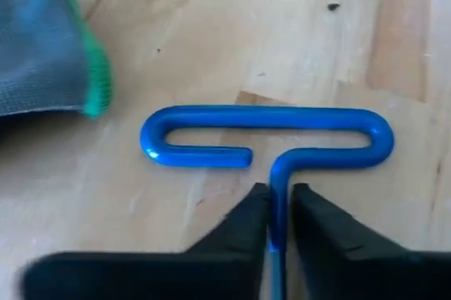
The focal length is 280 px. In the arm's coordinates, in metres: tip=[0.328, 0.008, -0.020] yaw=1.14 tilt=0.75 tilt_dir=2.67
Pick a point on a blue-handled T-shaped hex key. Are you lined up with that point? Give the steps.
Blue-handled T-shaped hex key: pixel (268, 117)
Spot straight below the gripper: (282, 196)
Error right in the picture ≈ -0.007 m
Error up in the picture ≈ 0.024 m
Picture right, in the arm's axes = (cos(yaw), sin(yaw)) = (cos(1.14), sin(1.14)) = (0.418, 0.909)
Picture up, in the arm's axes = (-sin(yaw), cos(yaw)) = (-0.909, 0.418)
Move = error right · picture right + error up · picture up = -0.007 · (0.418, 0.909) + 0.024 · (-0.909, 0.418) = (-0.025, 0.004) m
Target = tip + move = (0.328, 0.008) + (-0.025, 0.004) = (0.303, 0.012) m
Distance to move = √((-0.025)² + 0.004²) = 0.025 m
Lined up (within 0.02 m)? 0.025 ≥ 0.02, so no
